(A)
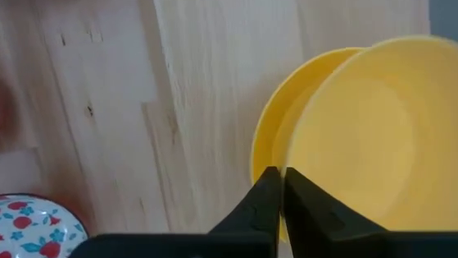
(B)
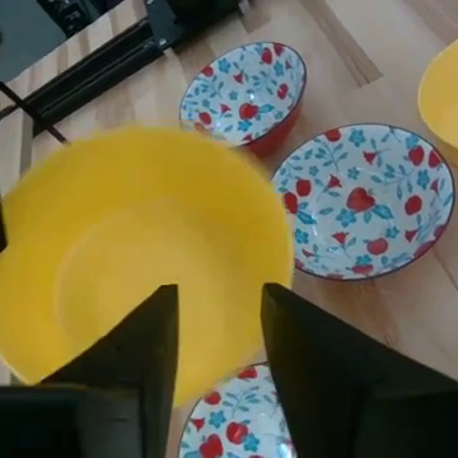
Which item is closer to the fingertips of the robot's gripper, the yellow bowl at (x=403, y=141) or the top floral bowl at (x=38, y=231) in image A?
yellow bowl
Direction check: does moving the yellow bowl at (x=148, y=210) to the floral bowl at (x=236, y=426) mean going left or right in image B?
right
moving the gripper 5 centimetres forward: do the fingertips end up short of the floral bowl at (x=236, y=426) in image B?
Yes
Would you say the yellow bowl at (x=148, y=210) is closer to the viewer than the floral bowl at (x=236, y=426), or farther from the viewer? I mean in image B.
closer
